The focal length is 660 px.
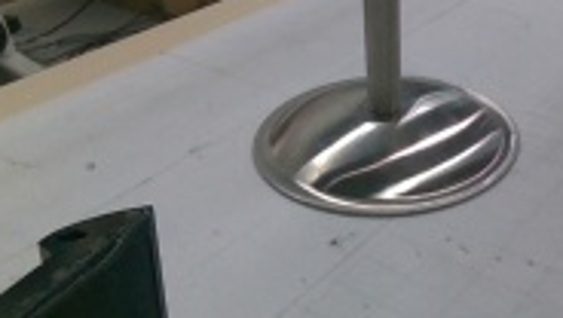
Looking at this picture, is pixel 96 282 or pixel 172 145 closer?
pixel 96 282

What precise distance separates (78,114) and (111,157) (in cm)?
6.3

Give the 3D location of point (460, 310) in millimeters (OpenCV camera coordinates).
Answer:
(72, 61, 256)

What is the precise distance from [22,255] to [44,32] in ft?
6.670

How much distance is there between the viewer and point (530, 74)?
1.387 ft

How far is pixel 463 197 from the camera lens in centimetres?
31.5

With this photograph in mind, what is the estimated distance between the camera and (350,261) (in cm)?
29.0

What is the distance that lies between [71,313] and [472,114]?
0.331 m

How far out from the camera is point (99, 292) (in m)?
0.077

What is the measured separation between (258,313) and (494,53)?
0.283 meters

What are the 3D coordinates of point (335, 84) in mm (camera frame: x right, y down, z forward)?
(35, -47, 421)

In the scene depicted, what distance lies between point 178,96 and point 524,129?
0.218 m

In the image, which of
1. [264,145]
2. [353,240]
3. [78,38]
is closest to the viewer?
[353,240]

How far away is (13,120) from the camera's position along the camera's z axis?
438 millimetres

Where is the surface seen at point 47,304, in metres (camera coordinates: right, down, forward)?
(-0.022, 0.014, 0.068)

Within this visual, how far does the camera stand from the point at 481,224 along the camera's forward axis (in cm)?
29.9

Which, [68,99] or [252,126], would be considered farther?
[68,99]

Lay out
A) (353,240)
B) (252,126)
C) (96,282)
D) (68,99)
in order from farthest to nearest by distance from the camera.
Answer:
(68,99)
(252,126)
(353,240)
(96,282)

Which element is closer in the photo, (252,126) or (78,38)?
(252,126)

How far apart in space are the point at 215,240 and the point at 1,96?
9.02 inches

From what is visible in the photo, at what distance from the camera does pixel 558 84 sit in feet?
1.347

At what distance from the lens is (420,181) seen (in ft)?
1.066

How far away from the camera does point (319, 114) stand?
15.18 inches
